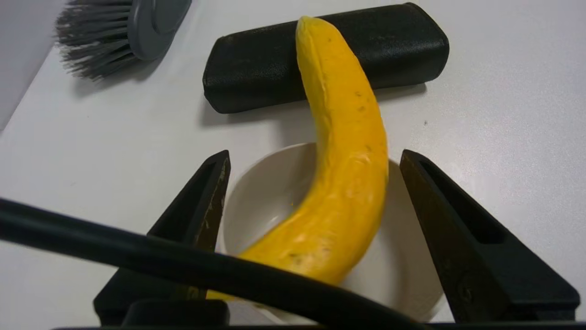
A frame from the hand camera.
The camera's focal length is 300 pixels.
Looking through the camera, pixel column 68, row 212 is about 0.253m away.
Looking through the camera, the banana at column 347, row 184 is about 0.118m away.
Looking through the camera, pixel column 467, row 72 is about 0.243m away.
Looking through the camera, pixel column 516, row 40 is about 0.247m away.
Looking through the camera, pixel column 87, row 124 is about 0.287m away.
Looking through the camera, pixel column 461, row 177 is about 0.213m away.
